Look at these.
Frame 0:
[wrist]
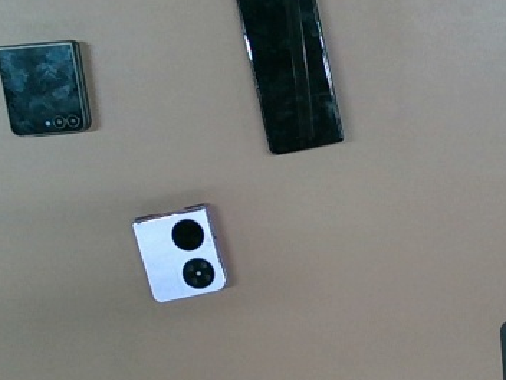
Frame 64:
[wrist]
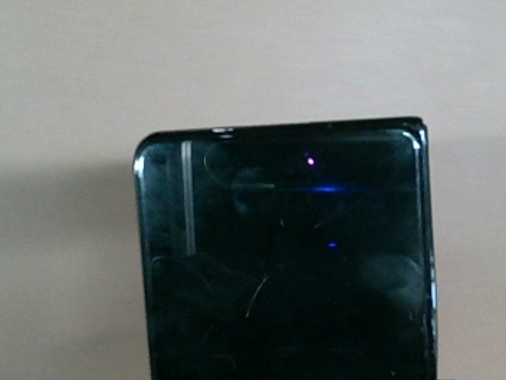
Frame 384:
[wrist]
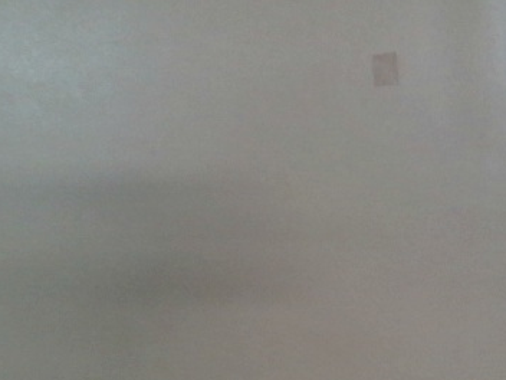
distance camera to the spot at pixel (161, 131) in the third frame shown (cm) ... 55.3
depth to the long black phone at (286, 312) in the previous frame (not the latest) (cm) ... 13.0
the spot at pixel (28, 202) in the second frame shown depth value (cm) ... 23.7
